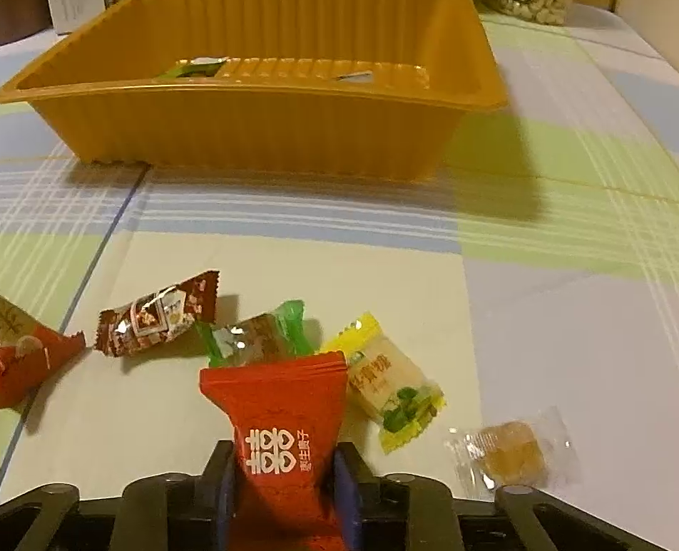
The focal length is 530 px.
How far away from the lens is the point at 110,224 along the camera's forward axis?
10.14 inches

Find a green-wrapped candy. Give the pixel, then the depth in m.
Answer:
(256, 333), 0.188 m

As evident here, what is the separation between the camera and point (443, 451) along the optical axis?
17.2 cm

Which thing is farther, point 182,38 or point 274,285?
point 182,38

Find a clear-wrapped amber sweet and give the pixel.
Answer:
(511,451)

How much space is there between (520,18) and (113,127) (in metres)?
0.444

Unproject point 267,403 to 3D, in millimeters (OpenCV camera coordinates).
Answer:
(-19, 33, 136)

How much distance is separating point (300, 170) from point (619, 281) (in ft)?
0.566

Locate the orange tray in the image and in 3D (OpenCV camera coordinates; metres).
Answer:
[271,133], at (-0.033, -0.071, 0.258)

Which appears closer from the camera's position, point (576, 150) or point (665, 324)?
point (665, 324)

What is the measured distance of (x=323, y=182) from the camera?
10.98 inches

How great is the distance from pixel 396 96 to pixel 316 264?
0.268 ft

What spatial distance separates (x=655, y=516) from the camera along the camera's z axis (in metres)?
0.152

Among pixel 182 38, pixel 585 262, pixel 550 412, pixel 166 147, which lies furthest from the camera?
pixel 182 38

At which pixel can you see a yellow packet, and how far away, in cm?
(389,390), 17.4 cm

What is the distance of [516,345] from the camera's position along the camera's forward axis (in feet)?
0.675

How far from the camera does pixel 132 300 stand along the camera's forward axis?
22.0 cm

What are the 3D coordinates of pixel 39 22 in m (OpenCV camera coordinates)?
(-0.333, -0.304, 0.498)

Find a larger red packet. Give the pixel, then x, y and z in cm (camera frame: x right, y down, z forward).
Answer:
[278, 446], at (-1.5, 4.2, 12.7)

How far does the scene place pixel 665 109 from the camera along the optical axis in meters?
0.382

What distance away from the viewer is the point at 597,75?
1.353ft

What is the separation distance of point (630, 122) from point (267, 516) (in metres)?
0.379

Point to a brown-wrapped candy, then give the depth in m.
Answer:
[158,321], 0.190 m
